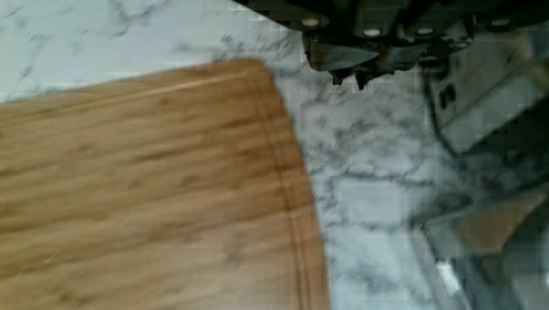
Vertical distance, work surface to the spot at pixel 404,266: 0 cm
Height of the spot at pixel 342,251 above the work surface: 0 cm
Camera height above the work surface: 38 cm
